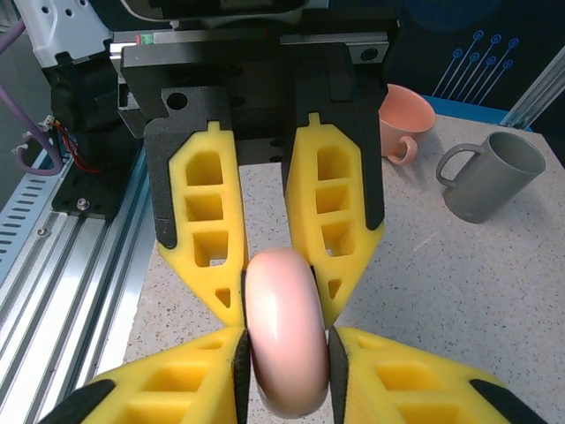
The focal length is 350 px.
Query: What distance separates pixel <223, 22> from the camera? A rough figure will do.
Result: 4 inches from the camera.
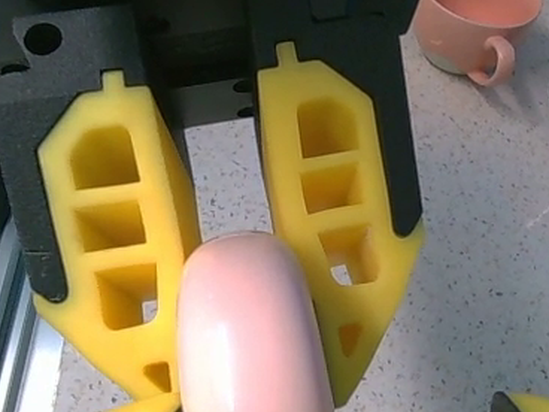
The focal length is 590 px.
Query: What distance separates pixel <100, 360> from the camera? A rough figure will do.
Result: 4 inches from the camera.
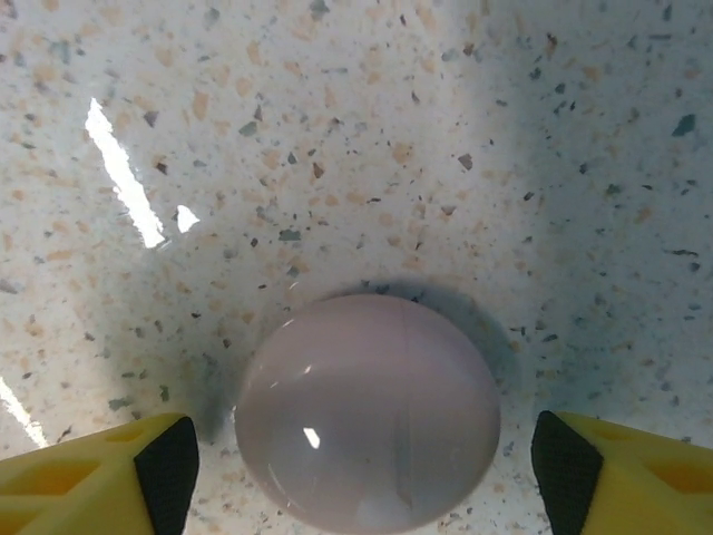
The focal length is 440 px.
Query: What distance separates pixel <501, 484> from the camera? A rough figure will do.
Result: 4 inches from the camera.
